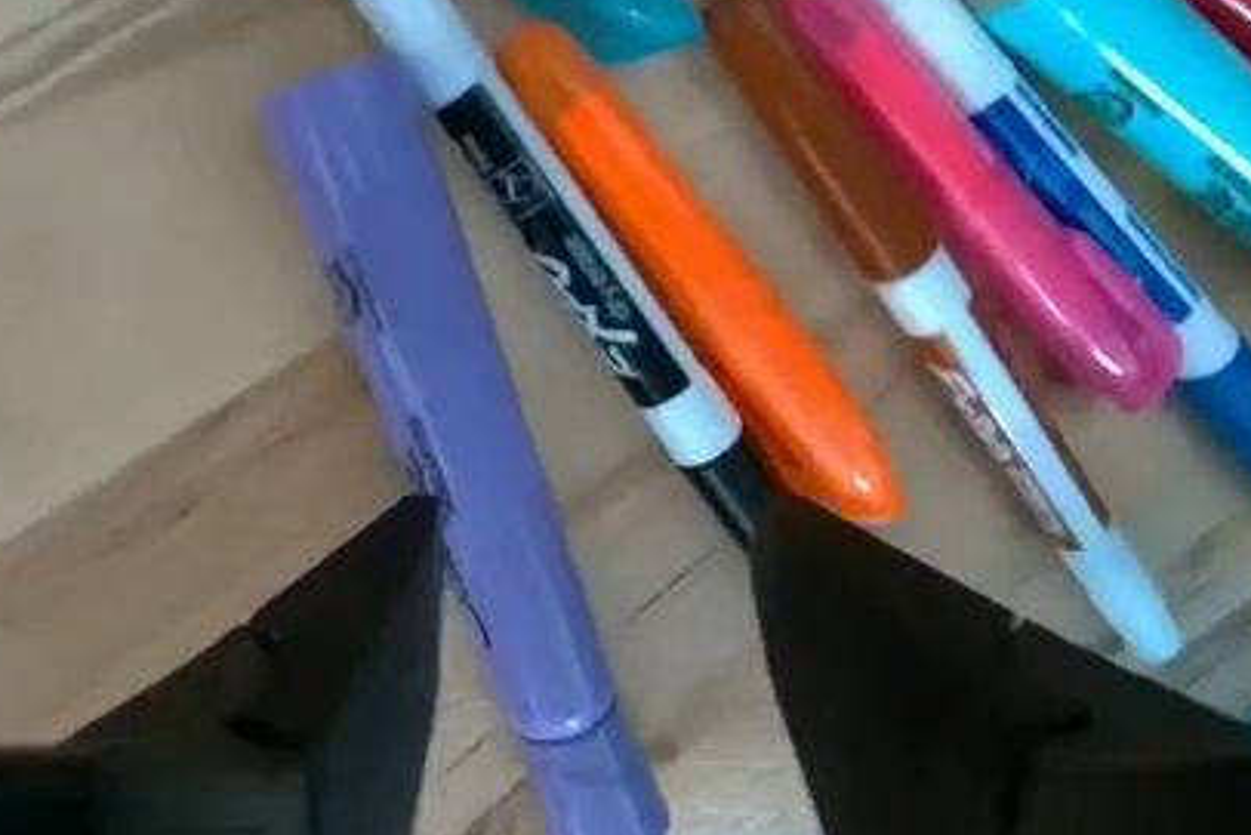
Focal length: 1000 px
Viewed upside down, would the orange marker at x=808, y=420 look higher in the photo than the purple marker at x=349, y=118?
yes
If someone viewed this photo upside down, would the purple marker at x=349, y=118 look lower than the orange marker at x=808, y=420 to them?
yes
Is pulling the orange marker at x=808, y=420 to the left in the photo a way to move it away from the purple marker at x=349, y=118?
no
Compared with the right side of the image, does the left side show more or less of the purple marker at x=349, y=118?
more
